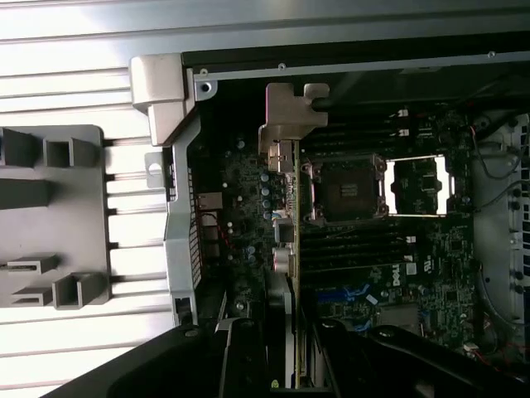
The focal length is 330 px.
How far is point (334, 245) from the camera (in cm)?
36.2
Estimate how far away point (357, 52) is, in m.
0.208
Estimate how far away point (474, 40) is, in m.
0.210
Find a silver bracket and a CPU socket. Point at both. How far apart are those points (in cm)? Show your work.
Silver bracket: pixel (161, 84), depth ≈ 20.5 cm
CPU socket: pixel (346, 186), depth ≈ 36.0 cm
Gap across the image ≈ 16.6 cm
Depth gap = 36.0 − 20.5 = 15.5 cm
Distance = √(gap across the image² + depth gap²) = √(16.6² + 15.5²) = 22.7 cm
